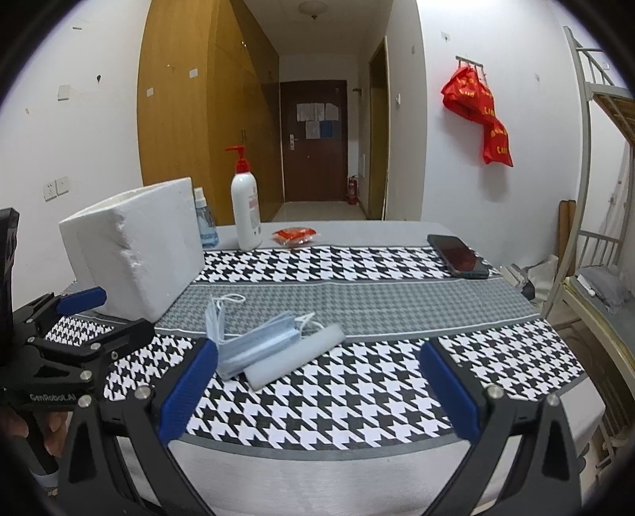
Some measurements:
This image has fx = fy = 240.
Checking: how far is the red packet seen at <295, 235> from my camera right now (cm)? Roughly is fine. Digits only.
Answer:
45
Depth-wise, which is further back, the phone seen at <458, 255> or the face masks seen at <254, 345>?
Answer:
phone
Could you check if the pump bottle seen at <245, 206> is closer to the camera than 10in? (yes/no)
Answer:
No
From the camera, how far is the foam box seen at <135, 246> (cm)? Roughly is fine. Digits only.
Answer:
22
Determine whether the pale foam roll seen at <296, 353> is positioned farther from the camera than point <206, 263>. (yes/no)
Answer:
No
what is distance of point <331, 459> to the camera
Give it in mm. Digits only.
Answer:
136
